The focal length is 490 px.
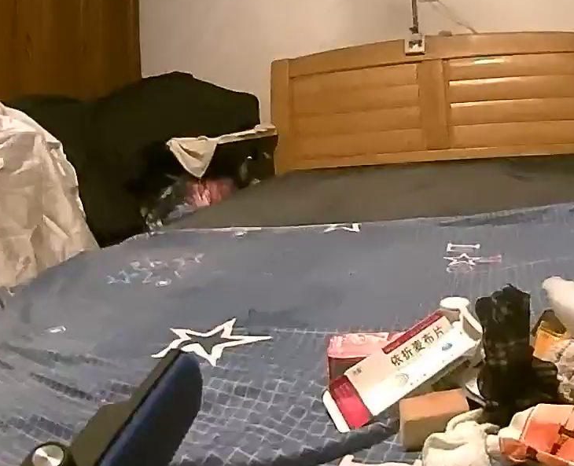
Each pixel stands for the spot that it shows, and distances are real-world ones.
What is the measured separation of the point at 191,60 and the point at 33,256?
4.885 ft

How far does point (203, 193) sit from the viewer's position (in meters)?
1.855

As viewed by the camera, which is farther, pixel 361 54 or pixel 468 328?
pixel 361 54

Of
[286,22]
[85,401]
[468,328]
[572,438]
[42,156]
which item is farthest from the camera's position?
[286,22]

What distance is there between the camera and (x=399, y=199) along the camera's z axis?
1.360 m

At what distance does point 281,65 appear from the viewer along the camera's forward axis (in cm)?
220.8

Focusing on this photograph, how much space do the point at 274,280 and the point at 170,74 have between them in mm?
1871

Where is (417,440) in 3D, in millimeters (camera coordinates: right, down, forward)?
(88, 153, 321)

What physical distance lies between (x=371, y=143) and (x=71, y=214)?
1.262 m

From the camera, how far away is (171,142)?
6.108 ft

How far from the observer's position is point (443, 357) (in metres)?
0.366

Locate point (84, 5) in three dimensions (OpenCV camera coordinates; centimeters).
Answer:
(-108.9, -110.3, 211.0)

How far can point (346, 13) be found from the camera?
6.708 feet

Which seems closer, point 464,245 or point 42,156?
point 464,245

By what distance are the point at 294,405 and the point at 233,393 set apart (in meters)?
0.063

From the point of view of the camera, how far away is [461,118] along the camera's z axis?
186.7 centimetres

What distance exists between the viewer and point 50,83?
1.974 m

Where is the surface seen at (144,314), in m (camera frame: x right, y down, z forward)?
(-0.221, 0.122, 0.708)

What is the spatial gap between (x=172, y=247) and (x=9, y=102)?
1.175 metres

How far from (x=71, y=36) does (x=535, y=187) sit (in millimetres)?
2134

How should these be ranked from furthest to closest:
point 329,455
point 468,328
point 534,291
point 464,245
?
point 464,245 > point 534,291 > point 468,328 > point 329,455

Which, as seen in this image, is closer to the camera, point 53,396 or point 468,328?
point 468,328

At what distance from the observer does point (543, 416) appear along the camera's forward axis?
26.9cm
